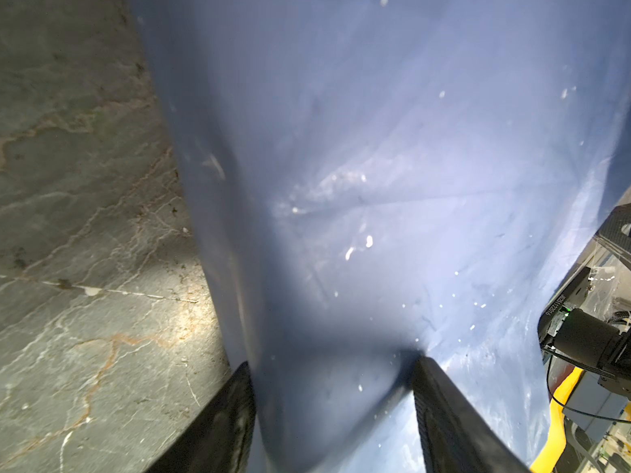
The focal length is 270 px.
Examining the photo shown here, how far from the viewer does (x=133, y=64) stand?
0.09 metres

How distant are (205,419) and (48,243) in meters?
0.07

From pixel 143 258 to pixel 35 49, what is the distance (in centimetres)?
6.4

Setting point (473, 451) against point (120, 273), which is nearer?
point (473, 451)

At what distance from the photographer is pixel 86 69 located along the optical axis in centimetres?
8.4

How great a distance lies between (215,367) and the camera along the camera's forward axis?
139 millimetres

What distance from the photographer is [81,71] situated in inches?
3.29

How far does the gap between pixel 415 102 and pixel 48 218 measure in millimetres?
113

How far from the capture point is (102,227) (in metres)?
0.10

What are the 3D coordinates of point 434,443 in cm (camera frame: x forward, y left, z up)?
(7.9, -3.5, -5.6)

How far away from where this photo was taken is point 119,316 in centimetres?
11.2

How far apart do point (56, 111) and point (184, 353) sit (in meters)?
0.10

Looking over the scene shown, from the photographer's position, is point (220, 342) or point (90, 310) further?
point (220, 342)

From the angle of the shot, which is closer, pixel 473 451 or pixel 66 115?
pixel 473 451

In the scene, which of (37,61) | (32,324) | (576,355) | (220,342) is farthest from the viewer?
(576,355)

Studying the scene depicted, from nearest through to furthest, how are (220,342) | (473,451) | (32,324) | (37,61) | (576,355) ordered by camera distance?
(473,451)
(37,61)
(32,324)
(220,342)
(576,355)

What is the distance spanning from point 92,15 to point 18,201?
5.6cm

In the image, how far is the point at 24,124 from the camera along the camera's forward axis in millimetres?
83

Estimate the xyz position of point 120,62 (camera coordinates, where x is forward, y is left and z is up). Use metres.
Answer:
(0.086, 0.059, 0.050)

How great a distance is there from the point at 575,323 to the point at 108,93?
1.687ft

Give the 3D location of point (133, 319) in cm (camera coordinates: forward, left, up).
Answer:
(11.4, 7.1, -3.0)

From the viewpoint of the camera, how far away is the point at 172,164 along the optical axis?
0.332 ft

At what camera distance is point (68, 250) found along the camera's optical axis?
0.320ft
